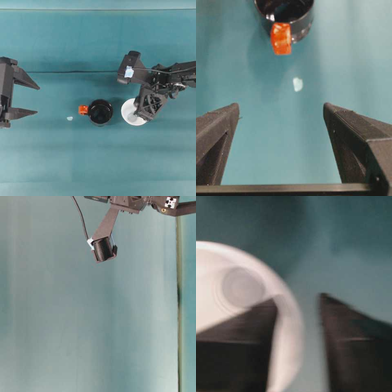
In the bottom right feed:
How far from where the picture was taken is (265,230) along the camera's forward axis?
19.2 cm

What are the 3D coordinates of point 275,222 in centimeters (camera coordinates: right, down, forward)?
(-1.2, -4.5, 19.0)

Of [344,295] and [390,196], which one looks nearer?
[390,196]

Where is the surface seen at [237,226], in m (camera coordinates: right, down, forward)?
(-0.036, -0.043, 0.193)

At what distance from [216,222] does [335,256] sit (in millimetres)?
79

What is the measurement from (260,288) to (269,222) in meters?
0.042

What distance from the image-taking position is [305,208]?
18.6cm

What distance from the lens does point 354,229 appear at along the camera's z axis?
186mm

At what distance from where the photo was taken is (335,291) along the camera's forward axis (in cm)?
19.9

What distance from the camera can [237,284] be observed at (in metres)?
0.186

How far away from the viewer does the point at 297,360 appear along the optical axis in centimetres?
21.7

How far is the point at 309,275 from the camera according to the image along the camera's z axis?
0.648 ft

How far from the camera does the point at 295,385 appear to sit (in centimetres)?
22.3

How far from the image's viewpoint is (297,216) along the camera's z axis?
0.187m

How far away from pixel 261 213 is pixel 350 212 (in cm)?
5.5

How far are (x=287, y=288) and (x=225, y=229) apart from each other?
0.055 m

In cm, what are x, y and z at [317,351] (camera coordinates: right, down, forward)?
(1.7, 4.1, 21.3)

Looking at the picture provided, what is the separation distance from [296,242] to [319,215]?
22mm
